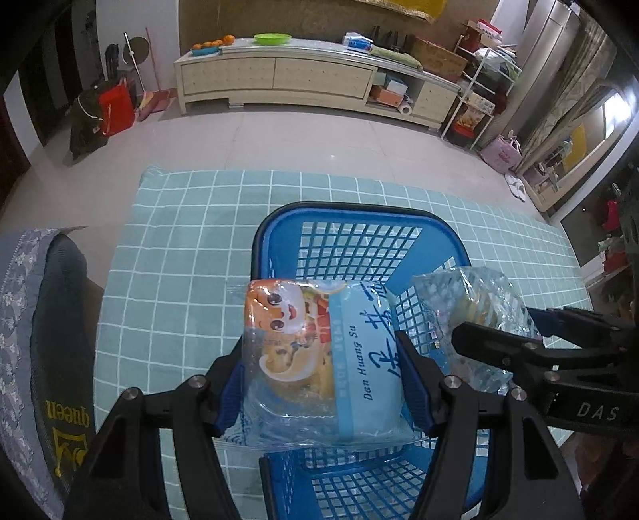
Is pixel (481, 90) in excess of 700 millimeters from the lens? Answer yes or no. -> yes
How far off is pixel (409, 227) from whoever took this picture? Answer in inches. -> Looks like 8.0 inches.
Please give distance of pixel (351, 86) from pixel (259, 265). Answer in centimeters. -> That's roughly 138.5 centimeters.
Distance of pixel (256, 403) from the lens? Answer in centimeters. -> About 7.7 centimeters.
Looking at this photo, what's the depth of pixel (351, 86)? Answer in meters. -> Roughly 1.086 meters.
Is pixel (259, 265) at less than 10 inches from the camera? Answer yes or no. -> yes
